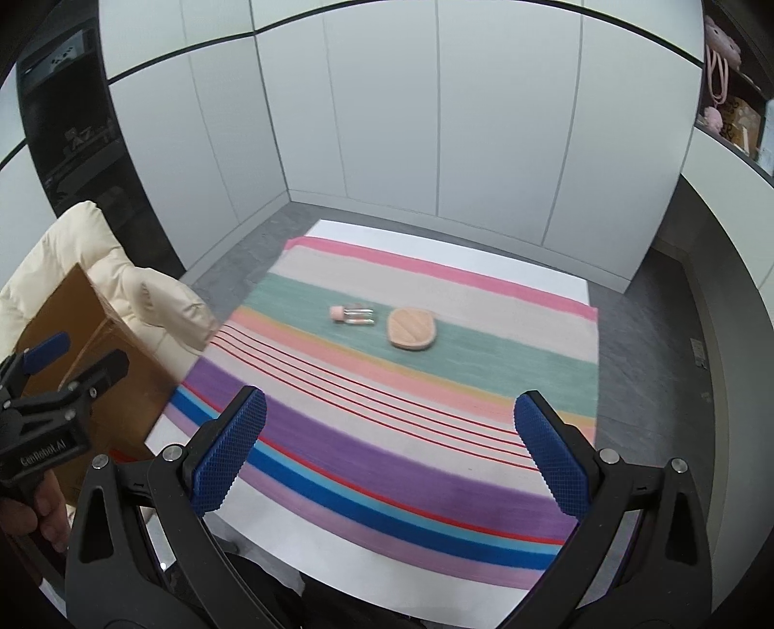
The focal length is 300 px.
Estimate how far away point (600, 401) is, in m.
0.73
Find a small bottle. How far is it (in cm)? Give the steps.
Position in the image: (351, 315)
Endpoints: (329, 313), (374, 318)
Size in the image = sqrt((374 - 329)**2 + (318 - 313)**2) = 45 px
Physical size ~ 6.3 cm
Depth = focal length * physical size / size in the image = 300 * 6.3 / 45 = 42.0 cm
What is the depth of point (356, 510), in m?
0.25
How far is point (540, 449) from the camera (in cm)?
8.3
